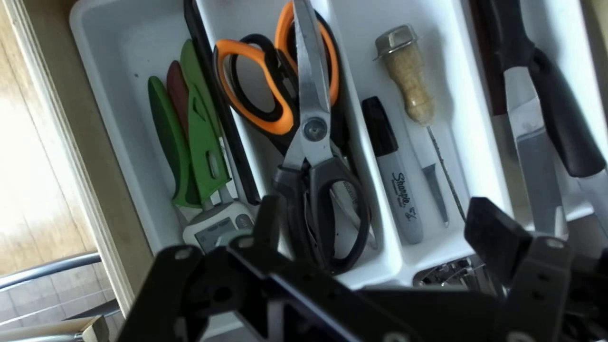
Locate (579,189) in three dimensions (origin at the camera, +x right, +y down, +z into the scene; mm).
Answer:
(232, 15, 296)

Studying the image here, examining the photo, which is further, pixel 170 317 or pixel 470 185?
pixel 470 185

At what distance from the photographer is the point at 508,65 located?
0.933 ft

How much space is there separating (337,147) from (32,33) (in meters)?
0.224

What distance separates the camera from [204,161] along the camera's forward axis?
1.011 ft

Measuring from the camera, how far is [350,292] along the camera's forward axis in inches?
3.38

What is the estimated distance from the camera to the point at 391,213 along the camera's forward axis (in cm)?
31.6

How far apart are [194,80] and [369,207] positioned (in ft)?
0.619

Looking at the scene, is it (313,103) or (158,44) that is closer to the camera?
(313,103)

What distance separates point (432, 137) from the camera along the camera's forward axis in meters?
0.305

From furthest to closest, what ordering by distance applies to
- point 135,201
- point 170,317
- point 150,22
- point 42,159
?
point 42,159 > point 150,22 > point 135,201 > point 170,317

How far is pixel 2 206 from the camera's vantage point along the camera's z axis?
107.5 centimetres

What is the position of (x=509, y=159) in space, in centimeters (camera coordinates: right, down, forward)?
(17.9, -1.1, 30.7)

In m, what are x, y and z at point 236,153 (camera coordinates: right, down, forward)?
(-0.061, -0.017, 0.305)

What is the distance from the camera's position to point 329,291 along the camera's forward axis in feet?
0.281

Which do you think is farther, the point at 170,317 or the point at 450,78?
the point at 450,78

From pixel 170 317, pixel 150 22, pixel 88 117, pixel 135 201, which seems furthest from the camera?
pixel 150 22

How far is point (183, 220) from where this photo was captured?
1.032ft

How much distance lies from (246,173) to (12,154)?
112.4 centimetres

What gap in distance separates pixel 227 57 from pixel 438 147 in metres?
0.197

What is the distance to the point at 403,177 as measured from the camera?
0.309m

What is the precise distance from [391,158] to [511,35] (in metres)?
0.135

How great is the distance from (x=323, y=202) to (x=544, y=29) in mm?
243
